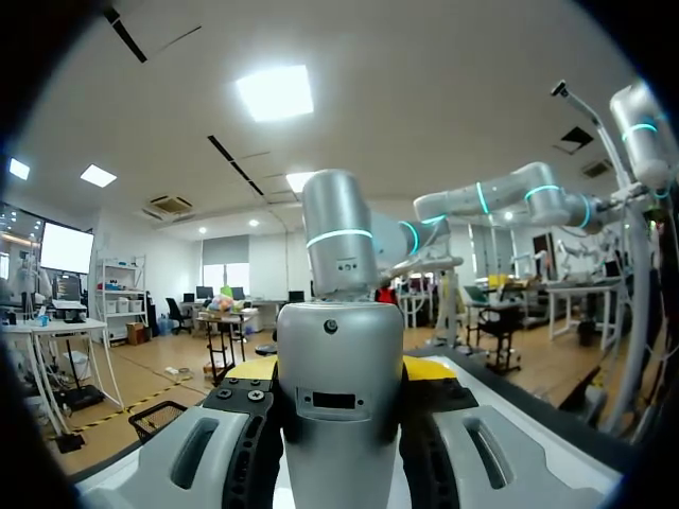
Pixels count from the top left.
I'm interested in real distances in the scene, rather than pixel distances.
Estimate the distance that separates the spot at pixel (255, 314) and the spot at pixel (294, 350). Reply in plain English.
Roughly 8.5 feet in a straight line.

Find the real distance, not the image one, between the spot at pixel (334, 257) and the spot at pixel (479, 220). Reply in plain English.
Straight line: 16.6 feet.

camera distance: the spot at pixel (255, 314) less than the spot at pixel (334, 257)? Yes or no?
no

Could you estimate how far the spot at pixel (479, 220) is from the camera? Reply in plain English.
That's 14.1 feet.

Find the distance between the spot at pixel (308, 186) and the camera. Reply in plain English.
I'd say 1.1 feet.

